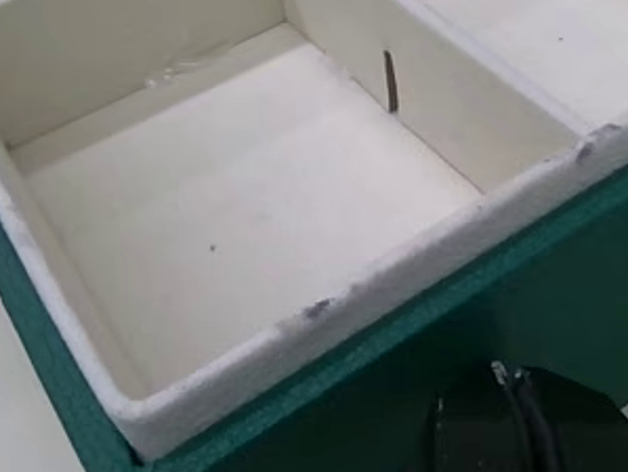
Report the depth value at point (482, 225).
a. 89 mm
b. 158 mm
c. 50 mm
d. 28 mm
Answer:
a. 89 mm
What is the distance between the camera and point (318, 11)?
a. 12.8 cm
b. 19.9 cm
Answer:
b. 19.9 cm
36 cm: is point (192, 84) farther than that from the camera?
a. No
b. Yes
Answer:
a. No
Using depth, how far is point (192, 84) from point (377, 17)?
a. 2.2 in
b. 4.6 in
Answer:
a. 2.2 in
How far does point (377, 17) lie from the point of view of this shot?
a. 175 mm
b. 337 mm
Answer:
a. 175 mm
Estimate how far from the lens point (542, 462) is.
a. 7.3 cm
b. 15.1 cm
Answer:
a. 7.3 cm
